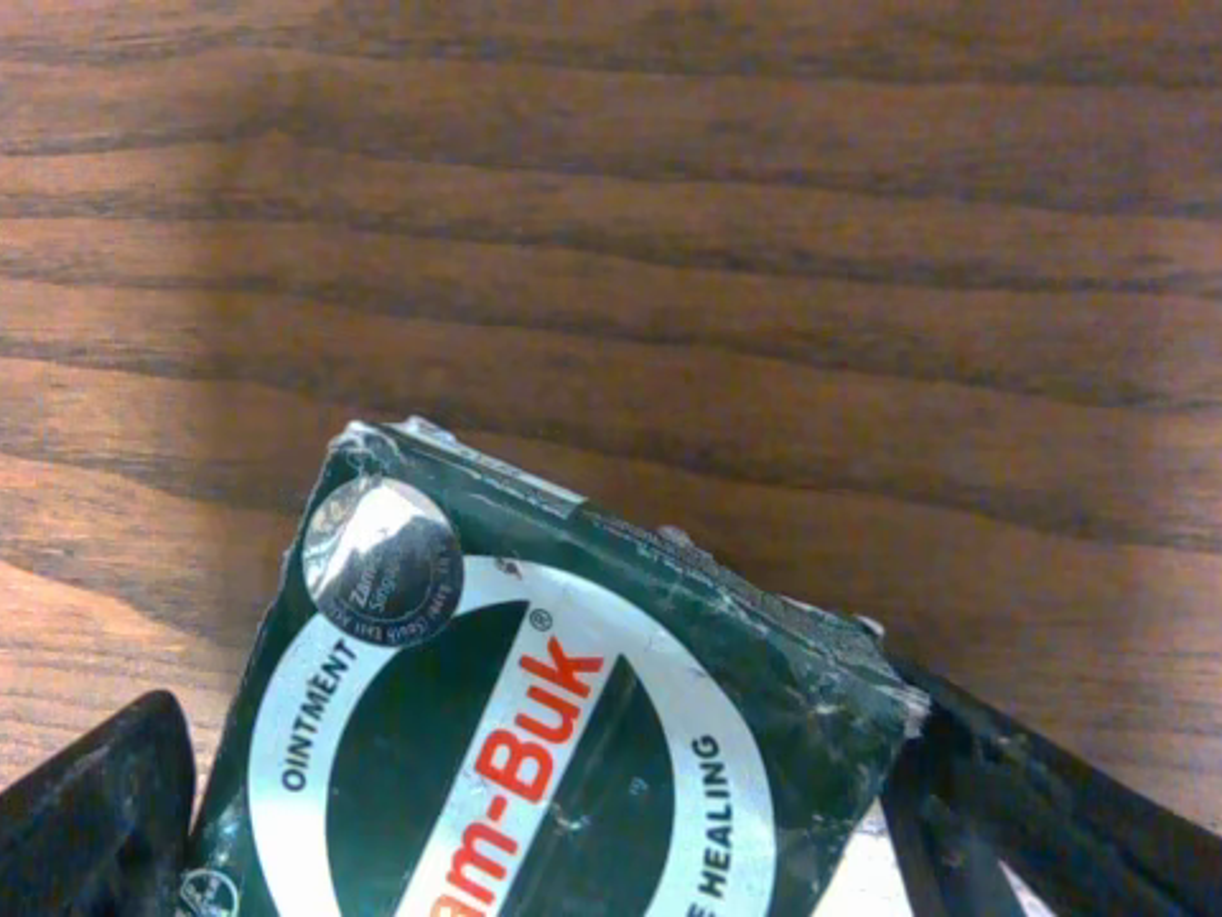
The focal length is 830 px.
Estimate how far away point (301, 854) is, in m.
0.084
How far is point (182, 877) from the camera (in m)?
0.088
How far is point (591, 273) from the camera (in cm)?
10.3
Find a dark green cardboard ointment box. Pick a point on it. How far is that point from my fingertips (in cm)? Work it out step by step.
Where the fingertips would meet: at (512, 758), depth ≈ 9.5 cm
Dark green cardboard ointment box: at (553, 729), depth ≈ 7.9 cm
Forward = object depth - fingertip depth = 7.9 - 9.5 = -1.6 cm
Right of the fingertips ≈ 0.4 cm
Down from the fingertips ≈ -0.8 cm
Distance = √(forward² + right² + down²) = √((-1.6)² + 0.4² + (-0.8)²) = 1.8 cm
